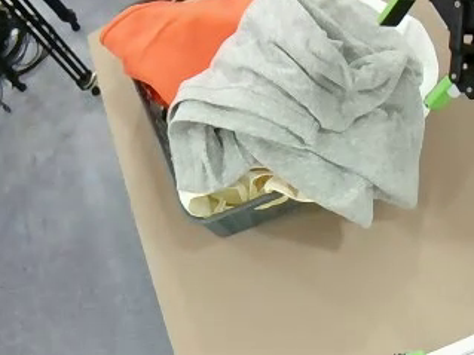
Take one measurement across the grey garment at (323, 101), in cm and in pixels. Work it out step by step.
Actual size: about 23.7 cm
Opposite edges: (196, 76), (422, 121)
Size in pixels = sqrt((422 - 196)^2 + (121 - 76)^2) = 230 px
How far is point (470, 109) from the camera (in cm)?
66.7
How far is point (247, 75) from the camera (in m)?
0.480
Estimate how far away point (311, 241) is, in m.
0.659
